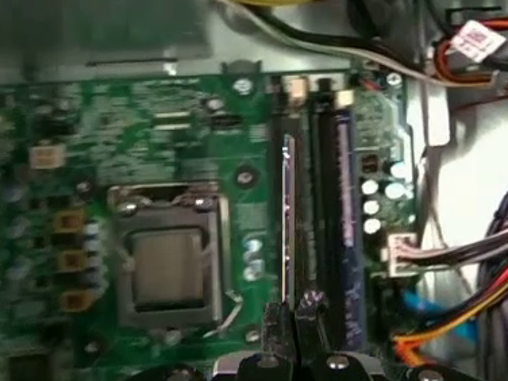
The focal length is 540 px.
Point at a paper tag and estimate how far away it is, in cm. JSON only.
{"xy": [474, 41], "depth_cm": 18.8}
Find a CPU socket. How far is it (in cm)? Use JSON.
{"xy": [166, 223], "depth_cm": 24.7}
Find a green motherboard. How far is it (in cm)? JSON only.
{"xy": [93, 223], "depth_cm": 24.6}
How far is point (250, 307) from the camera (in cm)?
25.3
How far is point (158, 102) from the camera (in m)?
0.254
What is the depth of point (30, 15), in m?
0.145
